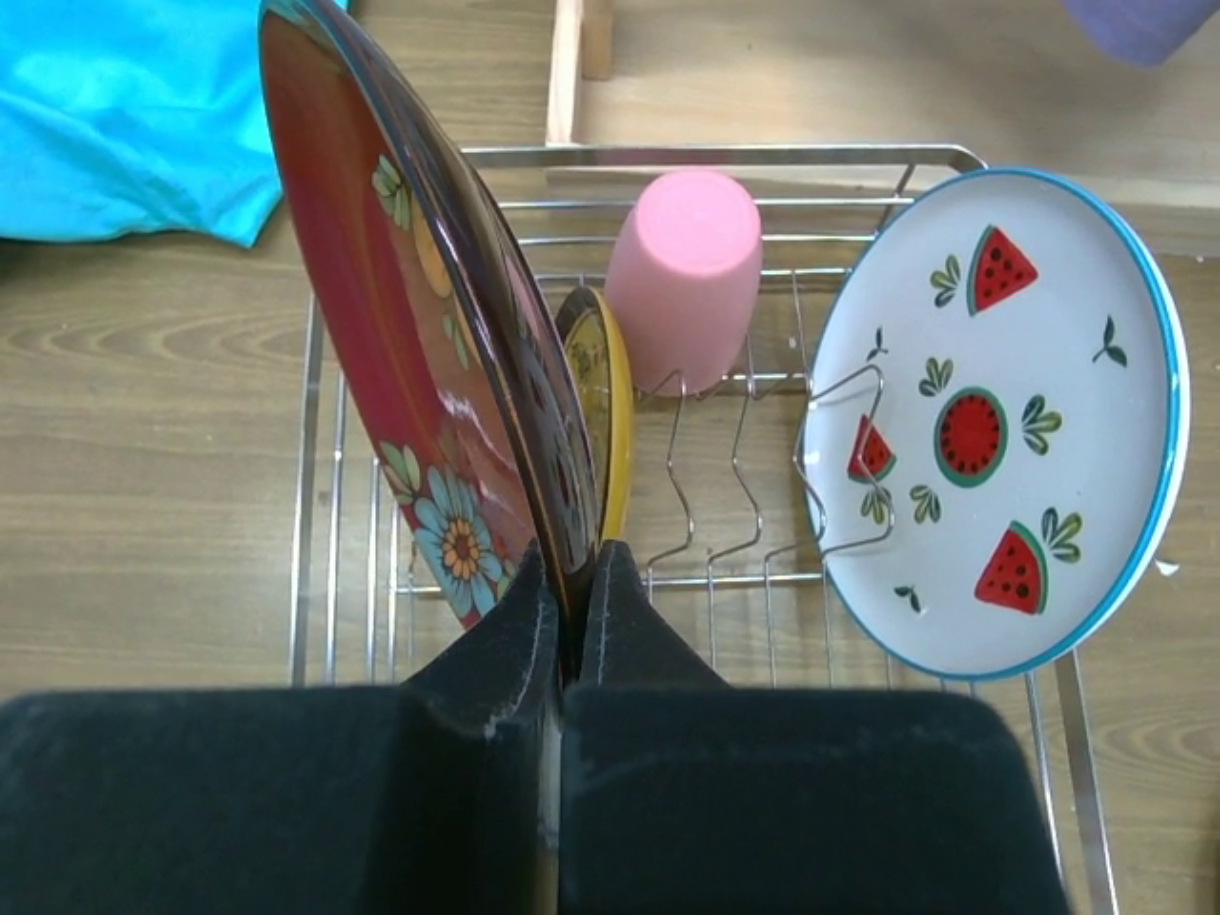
A gripper closing on the pink cup needs an opening of about 0.063 metres.
Looking through the camera, the pink cup is about 0.302 metres away.
A straight line from the dish rack at (717, 525) to the plate at (1011, 313) would be 0.186 metres long.
In the depth comparison of the plate at (1011, 313) and the dish rack, the closer one is the plate.
